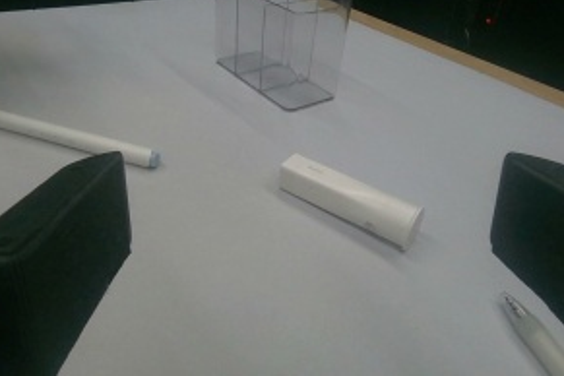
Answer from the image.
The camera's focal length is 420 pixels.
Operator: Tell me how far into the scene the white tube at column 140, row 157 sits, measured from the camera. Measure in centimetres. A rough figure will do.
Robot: Close to 28 centimetres.
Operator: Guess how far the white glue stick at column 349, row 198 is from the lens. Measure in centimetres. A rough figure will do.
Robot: Roughly 25 centimetres from the viewpoint.
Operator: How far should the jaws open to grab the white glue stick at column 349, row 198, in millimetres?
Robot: That'd be about 24 millimetres.
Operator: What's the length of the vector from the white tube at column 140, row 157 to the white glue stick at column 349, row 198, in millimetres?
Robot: 138 millimetres
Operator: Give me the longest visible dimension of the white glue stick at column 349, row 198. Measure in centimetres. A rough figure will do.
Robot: It comes to about 9 centimetres.
